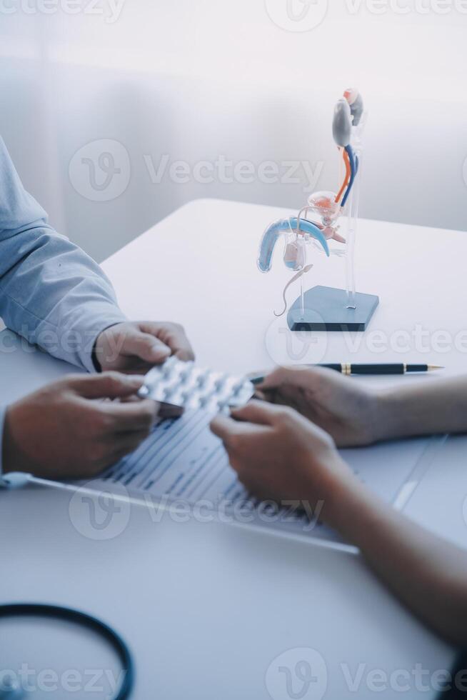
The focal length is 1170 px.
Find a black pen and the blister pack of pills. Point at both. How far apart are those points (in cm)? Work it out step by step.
Black pen: pixel (366, 369), depth ≈ 83.3 cm
Blister pack of pills: pixel (195, 387), depth ≈ 76.3 cm
Difference in the image plane ≈ 12.0 cm
Depth difference = 83.3 − 76.3 = 7.0 cm
Total distance = √(difference in the image plane² + depth difference²) = √(12.0² + 7.0²) = 13.9 cm
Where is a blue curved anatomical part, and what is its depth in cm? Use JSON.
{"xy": [285, 229], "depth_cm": 88.1}
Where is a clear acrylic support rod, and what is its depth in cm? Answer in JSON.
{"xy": [353, 237], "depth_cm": 93.2}
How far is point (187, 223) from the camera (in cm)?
111.1
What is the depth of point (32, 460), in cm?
73.3
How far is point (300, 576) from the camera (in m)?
0.666
